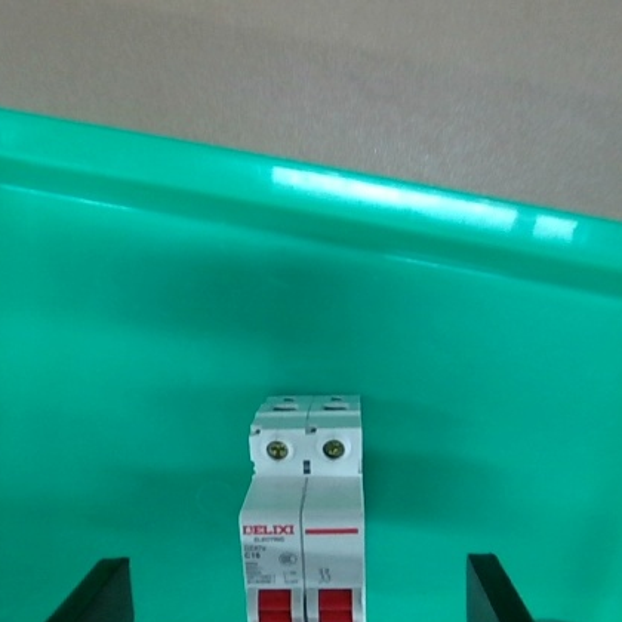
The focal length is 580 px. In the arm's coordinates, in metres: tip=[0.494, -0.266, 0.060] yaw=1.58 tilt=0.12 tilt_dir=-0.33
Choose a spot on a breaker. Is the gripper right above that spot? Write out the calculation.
Breaker: pixel (301, 522)
Where the gripper would land: (298, 566)
Gap right in the image ~ 0.001 m
Gap up in the image ~ 0.014 m
Image right, in the arm's axes = (cos(yaw), sin(yaw)) = (cos(1.58), sin(1.58)) = (-0.009, 1.000)
Image up, in the arm's axes = (-sin(yaw), cos(yaw)) = (-1.000, -0.009)
Move = gap right * image right + gap up * image up = 0.001 * (-0.009, 1.000) + 0.014 * (-1.000, -0.009) = (-0.014, 0.001) m
Goal = tip + move = (0.494, -0.266) + (-0.014, 0.001) = (0.480, -0.265) m
Distance to move = sqrt((-0.014)**2 + 0.001**2) = 0.014 m
Lined up (within 0.02 m)? 0.014 < 0.02, so yes
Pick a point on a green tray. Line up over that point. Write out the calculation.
Green tray: pixel (88, 296)
Where the gripper would land: (298, 566)
Gap right in the image ~ -0.083 m
Gap up in the image ~ 0.070 m
Image right, in the arm's axes = (cos(yaw), sin(yaw)) = (cos(1.58), sin(1.58)) = (-0.009, 1.000)
Image up, in the arm's axes = (-sin(yaw), cos(yaw)) = (-1.000, -0.009)
Move = gap right * image right + gap up * image up = -0.083 * (-0.009, 1.000) + 0.070 * (-1.000, -0.009) = (-0.069, -0.084) m
Goal = tip + move = (0.494, -0.266) + (-0.069, -0.084) = (0.425, -0.350) m
Distance to move = sqrt((-0.069)**2 + (-0.084)**2) = 0.109 m
Lined up to begin with (within 0.02 m)? 0.109 >= 0.02, so no
